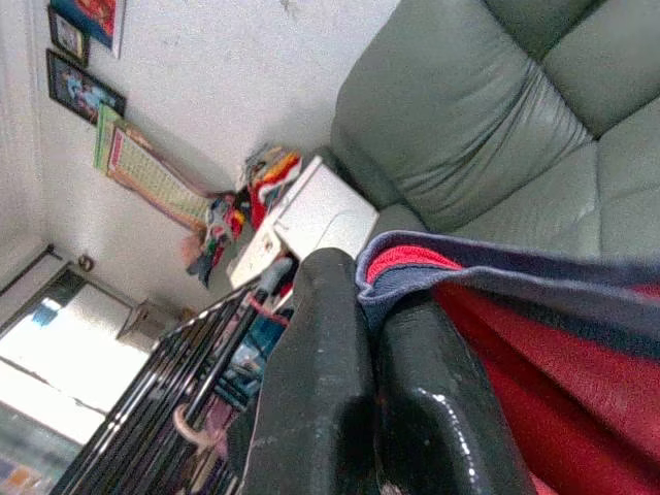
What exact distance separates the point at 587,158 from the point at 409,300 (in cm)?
97.2

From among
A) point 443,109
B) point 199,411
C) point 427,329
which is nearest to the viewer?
point 427,329

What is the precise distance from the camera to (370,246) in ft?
0.278

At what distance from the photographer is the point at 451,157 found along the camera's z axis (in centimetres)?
105.5

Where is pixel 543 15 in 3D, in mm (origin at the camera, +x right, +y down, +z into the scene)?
(455, -499, 900)

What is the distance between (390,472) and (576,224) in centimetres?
80.2

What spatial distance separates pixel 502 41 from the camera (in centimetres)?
96.1

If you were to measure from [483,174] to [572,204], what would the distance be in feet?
0.882

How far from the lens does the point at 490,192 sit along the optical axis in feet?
3.360

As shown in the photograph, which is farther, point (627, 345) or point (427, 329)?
point (627, 345)

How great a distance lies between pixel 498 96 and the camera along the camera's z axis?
0.976 meters

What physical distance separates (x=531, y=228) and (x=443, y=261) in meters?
0.845

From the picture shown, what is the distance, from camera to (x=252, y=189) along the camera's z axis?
1556 mm

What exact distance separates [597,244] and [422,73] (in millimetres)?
591

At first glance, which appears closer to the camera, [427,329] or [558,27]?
[427,329]

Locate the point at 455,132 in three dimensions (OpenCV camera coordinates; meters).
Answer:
(0.300, -0.281, 1.031)

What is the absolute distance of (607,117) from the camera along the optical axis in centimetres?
87.4

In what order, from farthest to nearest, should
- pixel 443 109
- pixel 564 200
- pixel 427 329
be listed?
pixel 443 109 → pixel 564 200 → pixel 427 329

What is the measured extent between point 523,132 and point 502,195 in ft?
0.496

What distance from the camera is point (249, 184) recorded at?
1.602m

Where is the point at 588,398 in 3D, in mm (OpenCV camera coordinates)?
(57, 34, 93)

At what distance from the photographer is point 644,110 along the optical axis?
81.5 centimetres

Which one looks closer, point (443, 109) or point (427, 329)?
point (427, 329)
